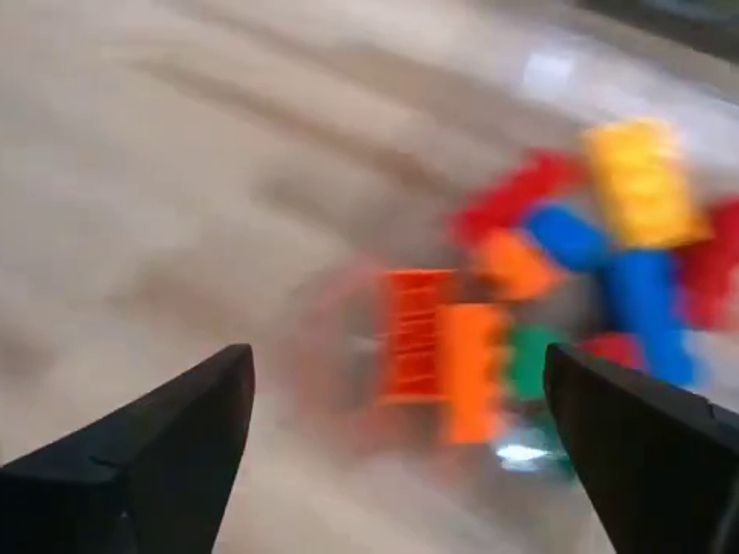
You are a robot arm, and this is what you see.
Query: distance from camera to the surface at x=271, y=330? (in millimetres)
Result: The camera is separated from the surface at x=271, y=330 by 282 mm.
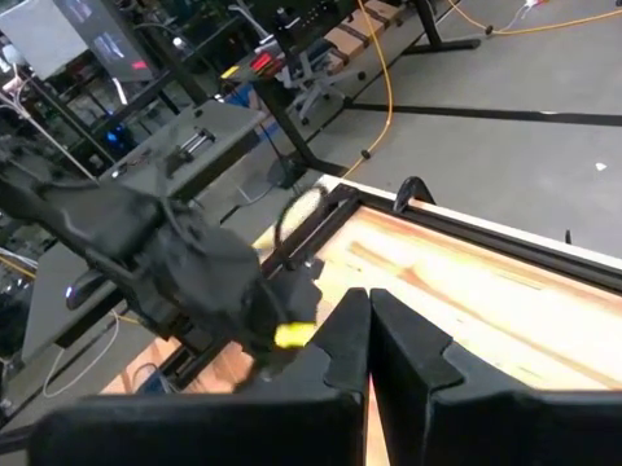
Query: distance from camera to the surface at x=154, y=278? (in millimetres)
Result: The camera is separated from the surface at x=154, y=278 by 365 mm.
